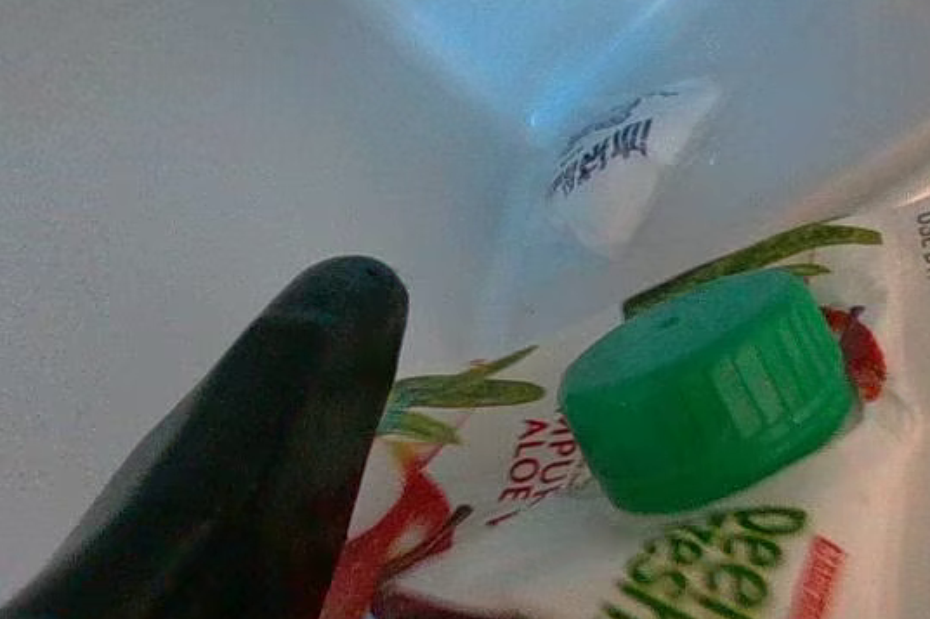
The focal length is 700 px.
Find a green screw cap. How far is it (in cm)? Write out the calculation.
Pixel: (720, 385)
Endpoints: (585, 454), (830, 331)
Size in pixels = √((830 - 585)² + (454 - 331)²) = 274 px
Physical size ≈ 2.9 cm
Distance from the camera = focal length × physical size / size in pixels = 700 × 2.9 / 274 = 7.4 cm
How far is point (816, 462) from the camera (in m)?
0.070
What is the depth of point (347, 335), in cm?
8.1
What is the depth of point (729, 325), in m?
0.071
